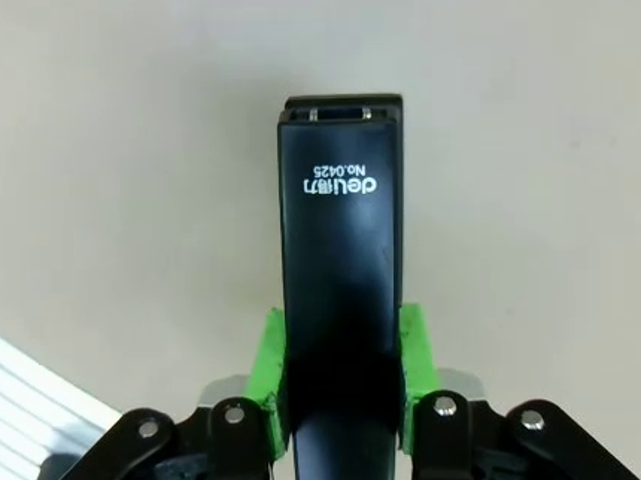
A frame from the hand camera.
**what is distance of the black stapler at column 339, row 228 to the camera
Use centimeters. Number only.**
12.4

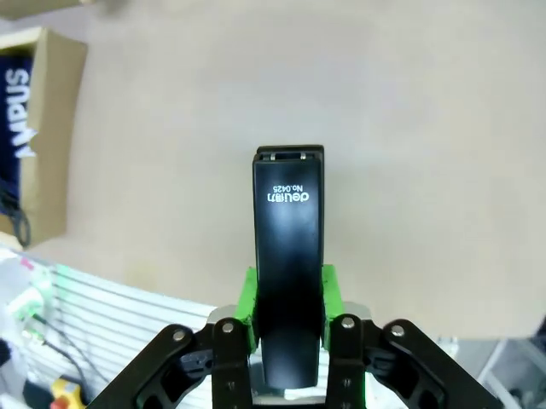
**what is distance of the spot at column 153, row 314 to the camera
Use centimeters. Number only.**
51.8

